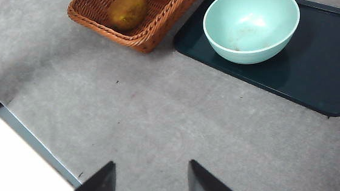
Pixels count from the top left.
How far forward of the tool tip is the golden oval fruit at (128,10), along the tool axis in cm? 37.6 cm.
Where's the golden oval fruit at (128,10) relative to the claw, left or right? Left.
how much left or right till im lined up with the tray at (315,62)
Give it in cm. Right by 21.9 cm.
